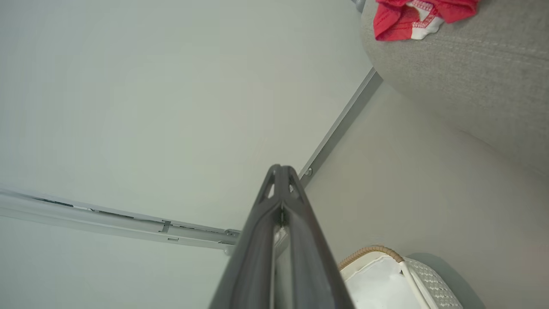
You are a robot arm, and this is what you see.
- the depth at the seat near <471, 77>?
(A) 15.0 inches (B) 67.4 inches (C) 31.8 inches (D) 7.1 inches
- (D) 7.1 inches
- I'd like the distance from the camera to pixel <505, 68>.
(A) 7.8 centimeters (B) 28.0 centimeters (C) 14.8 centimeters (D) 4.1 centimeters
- (C) 14.8 centimeters
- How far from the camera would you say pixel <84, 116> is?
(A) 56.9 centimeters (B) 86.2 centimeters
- (A) 56.9 centimeters
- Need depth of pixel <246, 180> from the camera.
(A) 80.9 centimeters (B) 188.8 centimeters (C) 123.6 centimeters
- (A) 80.9 centimeters
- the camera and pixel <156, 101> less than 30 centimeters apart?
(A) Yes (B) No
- (B) No
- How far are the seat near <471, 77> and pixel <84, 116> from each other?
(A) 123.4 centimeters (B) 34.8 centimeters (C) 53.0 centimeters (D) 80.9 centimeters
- (D) 80.9 centimeters
